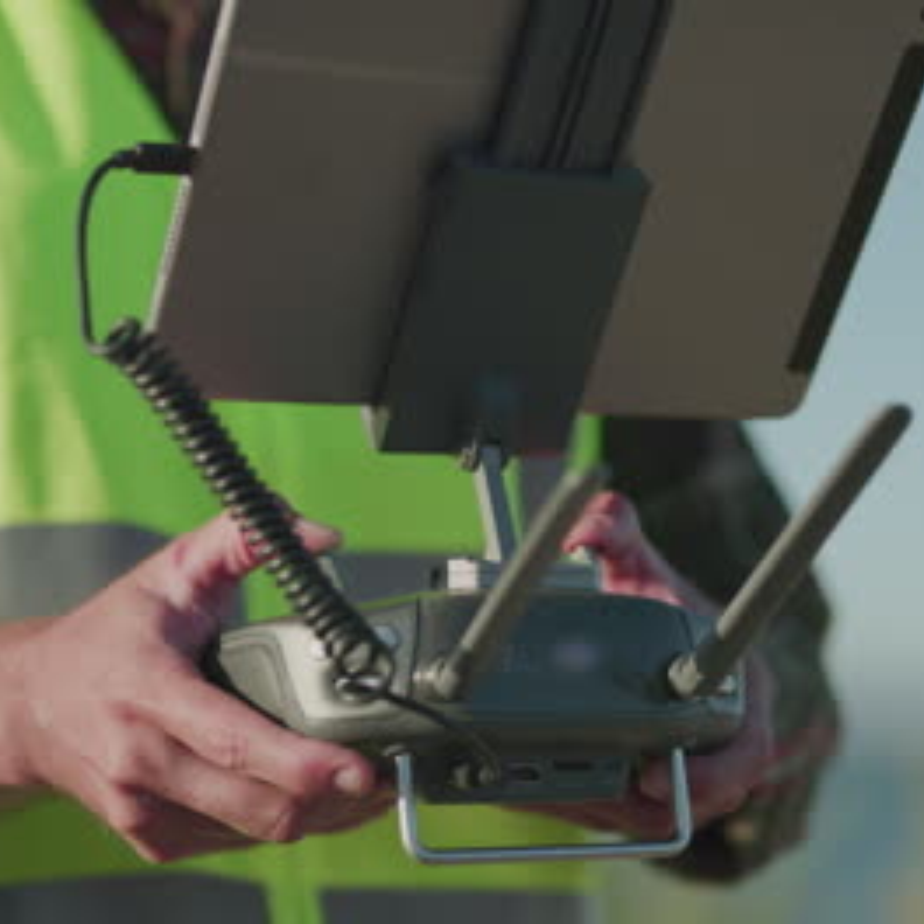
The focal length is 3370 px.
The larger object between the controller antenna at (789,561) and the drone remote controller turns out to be the drone remote controller.
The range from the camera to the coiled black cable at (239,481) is 985 millimeters.
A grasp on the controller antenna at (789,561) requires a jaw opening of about 12 millimeters.
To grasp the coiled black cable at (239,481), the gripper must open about 12 millimeters.
